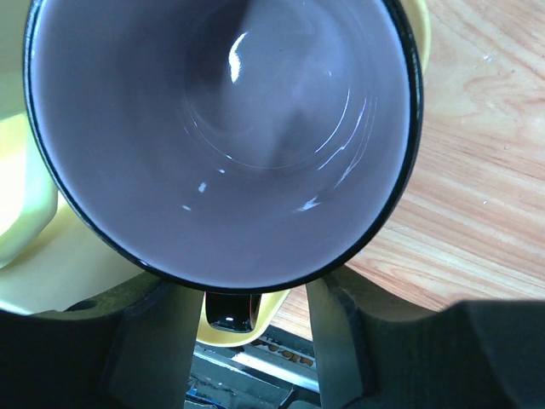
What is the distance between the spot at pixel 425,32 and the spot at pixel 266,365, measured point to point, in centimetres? It comes to 22.6 cm.
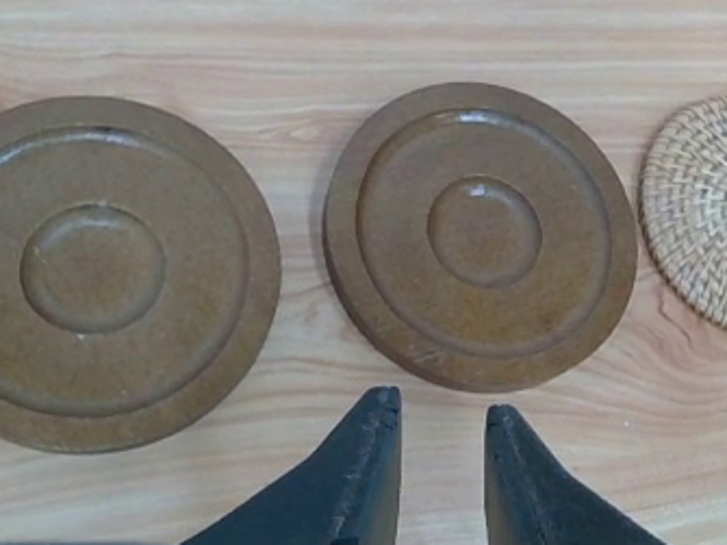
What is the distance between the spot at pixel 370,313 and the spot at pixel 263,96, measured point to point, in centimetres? It comes to 8.7 cm.
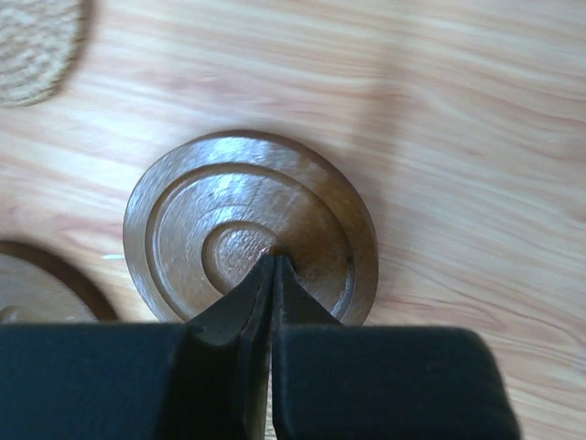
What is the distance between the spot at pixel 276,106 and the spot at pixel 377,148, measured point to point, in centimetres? It comes to 3.9 cm.
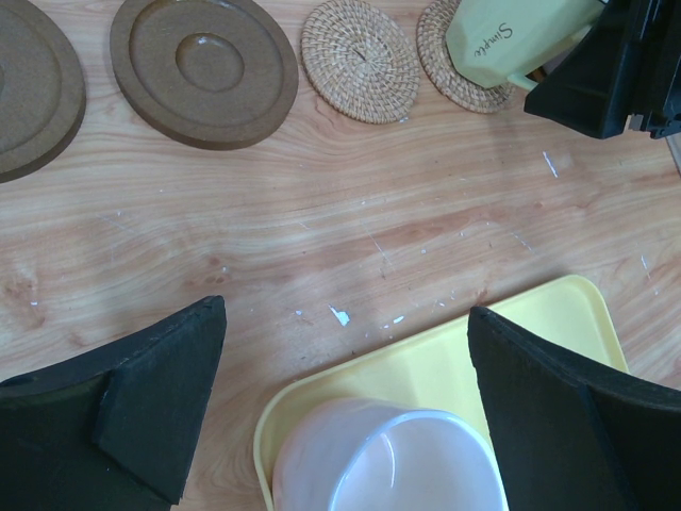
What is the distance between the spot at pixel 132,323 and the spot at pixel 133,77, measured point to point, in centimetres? It comes to 13.6 cm.
